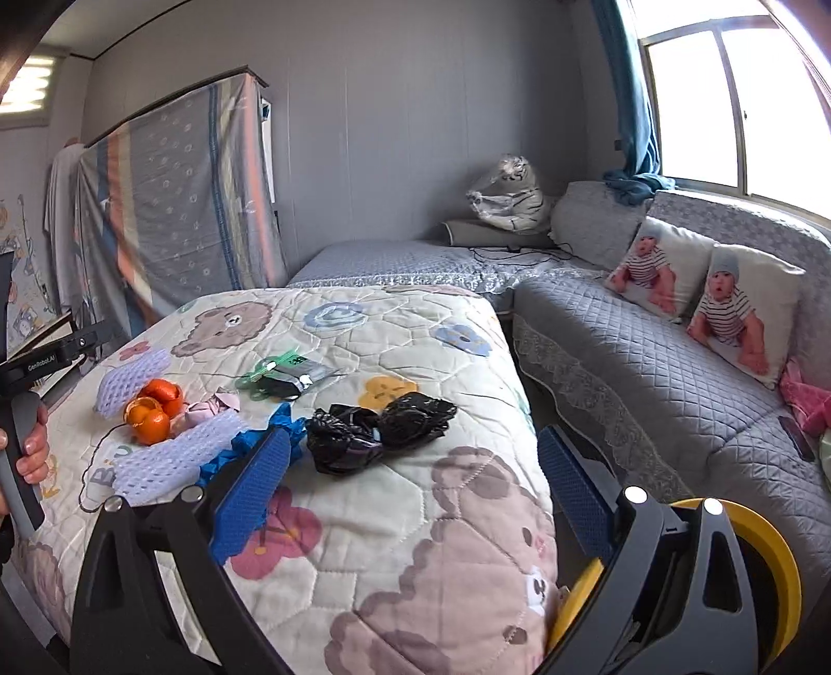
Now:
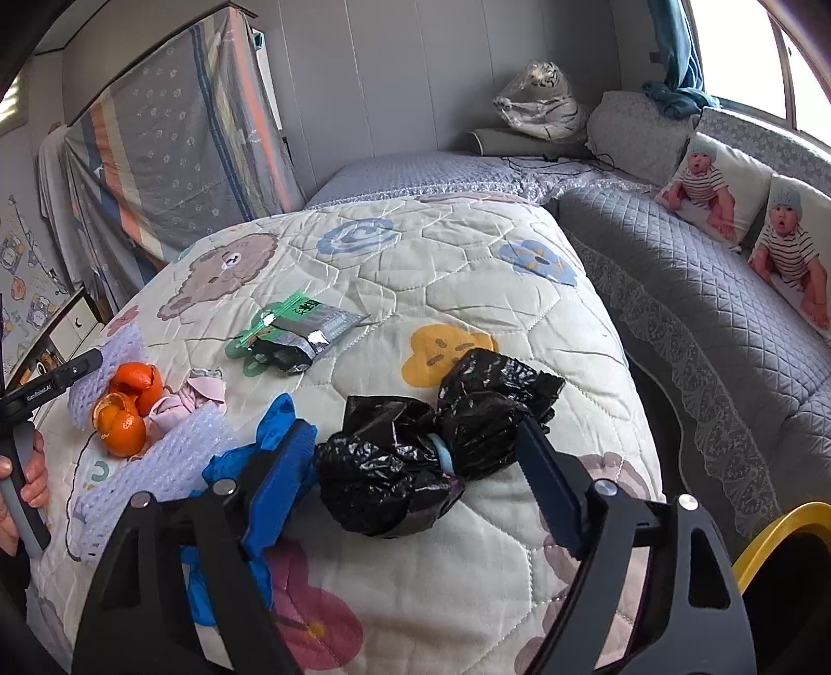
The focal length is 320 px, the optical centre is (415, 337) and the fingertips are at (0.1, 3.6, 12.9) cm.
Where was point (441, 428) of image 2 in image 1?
[378, 423]
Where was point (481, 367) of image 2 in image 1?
[405, 398]
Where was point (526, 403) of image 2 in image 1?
[429, 415]
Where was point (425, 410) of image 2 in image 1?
[371, 414]
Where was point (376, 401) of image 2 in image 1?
[343, 406]
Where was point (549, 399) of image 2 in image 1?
[443, 415]
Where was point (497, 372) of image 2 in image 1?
[414, 401]
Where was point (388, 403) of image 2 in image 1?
[350, 408]
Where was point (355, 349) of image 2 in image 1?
[329, 389]
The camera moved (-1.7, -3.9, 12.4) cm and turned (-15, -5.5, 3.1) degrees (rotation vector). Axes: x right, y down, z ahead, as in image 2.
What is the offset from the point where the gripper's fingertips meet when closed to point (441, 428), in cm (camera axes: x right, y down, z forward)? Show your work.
Match in image 1: (378, 423)
Lens distortion: small
Without the rotation = (378, 423) rotated by (15, 5.5, -3.1) degrees = (412, 338)
Parallax in y = 338 - 428 = -90 px
Pixels from centre = 338 - 337 = 1 px
Depth = (focal length × move down - pixels from centre × move ahead) / parallax = (320 × (-3.9) - 1 × 12.4) / (-90) = (-1248 - 12.4) / (-90) = -1260.4 / (-90) = 14.0 cm
Right of the camera = (x - centre x) × depth / focal length = (441 - 415) × 14.0 / 320 = 1.1 cm
Down from the camera = (y - centre y) × depth / focal length = (428 - 337) × 14.0 / 320 = 4.0 cm
Offset = (right, down, depth) - fingertips = (1.1, 4.0, 14.0) - (0.1, 3.6, 12.9) = (1.0, 0.4, 1.1) cm
Between the fingers? maybe
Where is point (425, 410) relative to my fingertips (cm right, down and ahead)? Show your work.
Match in image 1: (371, 414)
Lens distortion: small
Without the rotation = (371, 414) rotated by (15, 5.5, -3.1) degrees = (405, 330)
Parallax in y = 330 - 410 = -80 px
Pixels from centre = 330 - 337 = -7 px
Depth = (focal length × move down - pixels from centre × move ahead) / parallax = (320 × (-3.9) - (-7) × 12.4) / (-80) = (-1248 - (-86.8)) / (-80) = -1161.2 / (-80) = 14.5 cm
Right of the camera = (x - centre x) × depth / focal length = (425 - 415) × 14.5 / 320 = 0.5 cm
Down from the camera = (y - centre y) × depth / focal length = (410 - 337) × 14.5 / 320 = 3.3 cm
Offset = (right, down, depth) - fingertips = (0.5, 3.3, 14.5) - (0.1, 3.6, 12.9) = (0.4, -0.3, 1.6) cm
Between the fingers? no
